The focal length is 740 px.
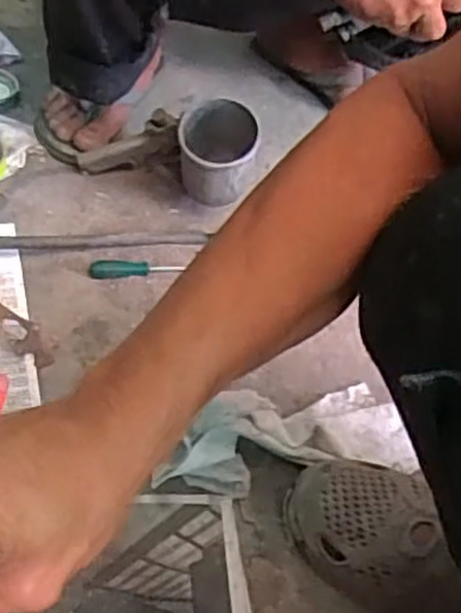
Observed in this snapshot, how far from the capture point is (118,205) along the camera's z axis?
86.3 centimetres

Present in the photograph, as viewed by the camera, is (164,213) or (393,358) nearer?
(393,358)

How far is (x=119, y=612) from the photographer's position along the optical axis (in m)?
0.54

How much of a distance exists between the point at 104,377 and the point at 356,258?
125 mm

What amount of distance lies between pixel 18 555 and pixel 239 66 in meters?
0.95

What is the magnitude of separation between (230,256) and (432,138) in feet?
0.34

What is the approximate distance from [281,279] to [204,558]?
32.5cm

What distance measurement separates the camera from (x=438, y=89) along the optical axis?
1.123ft

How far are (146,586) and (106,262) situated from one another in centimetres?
34.2

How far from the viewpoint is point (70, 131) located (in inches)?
35.56

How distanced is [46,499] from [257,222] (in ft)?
0.51

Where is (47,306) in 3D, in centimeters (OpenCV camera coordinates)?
(-18.2, 0.0, 72.6)

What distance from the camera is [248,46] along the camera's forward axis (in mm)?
1106

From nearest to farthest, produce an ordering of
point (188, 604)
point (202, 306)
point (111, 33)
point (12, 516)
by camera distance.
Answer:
point (12, 516)
point (202, 306)
point (188, 604)
point (111, 33)

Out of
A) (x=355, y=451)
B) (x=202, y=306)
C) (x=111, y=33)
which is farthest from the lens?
(x=111, y=33)

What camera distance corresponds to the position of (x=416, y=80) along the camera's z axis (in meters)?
0.35

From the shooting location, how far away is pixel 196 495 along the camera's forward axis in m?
0.61

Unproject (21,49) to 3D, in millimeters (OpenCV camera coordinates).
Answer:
(-297, -361, 1040)

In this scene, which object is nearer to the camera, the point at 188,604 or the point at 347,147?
the point at 347,147

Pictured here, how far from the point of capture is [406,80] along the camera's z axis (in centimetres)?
35.4

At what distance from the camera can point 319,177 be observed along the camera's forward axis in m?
0.34

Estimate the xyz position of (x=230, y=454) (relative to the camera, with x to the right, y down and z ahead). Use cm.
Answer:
(-0.1, 12.6, 62.9)

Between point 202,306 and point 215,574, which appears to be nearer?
point 202,306
